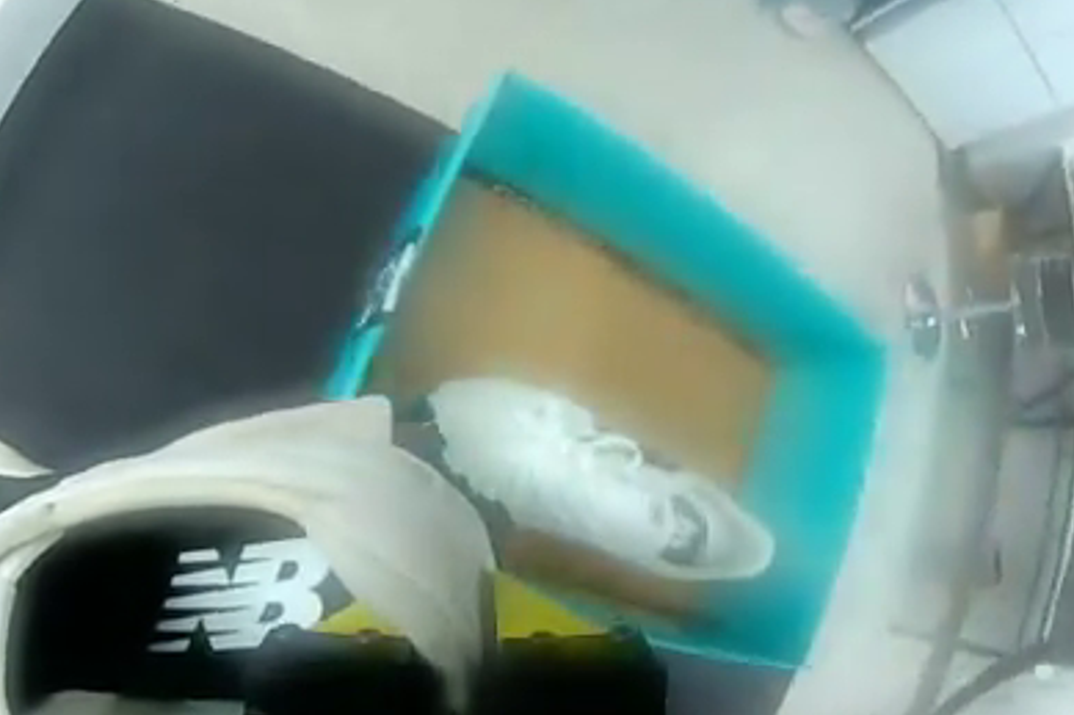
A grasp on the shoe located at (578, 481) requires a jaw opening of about 8 centimeters.
